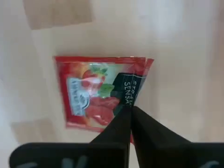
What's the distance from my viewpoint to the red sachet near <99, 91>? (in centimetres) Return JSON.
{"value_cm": 11.8}
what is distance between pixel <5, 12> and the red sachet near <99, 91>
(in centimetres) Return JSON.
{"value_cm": 8.4}
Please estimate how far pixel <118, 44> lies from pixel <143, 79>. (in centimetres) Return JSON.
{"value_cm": 3.2}
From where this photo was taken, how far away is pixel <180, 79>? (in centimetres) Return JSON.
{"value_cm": 12.2}
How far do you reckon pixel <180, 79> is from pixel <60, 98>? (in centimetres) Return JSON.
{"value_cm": 9.8}
